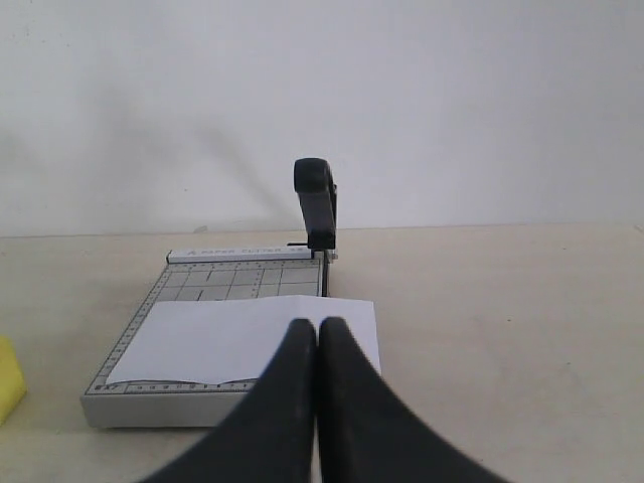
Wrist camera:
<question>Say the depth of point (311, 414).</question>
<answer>~8.5 centimetres</answer>
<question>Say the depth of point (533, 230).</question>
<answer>~66.4 centimetres</answer>
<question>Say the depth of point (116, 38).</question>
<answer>~61.4 centimetres</answer>
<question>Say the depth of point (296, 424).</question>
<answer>~7.4 centimetres</answer>
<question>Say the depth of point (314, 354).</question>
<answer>~9.8 centimetres</answer>
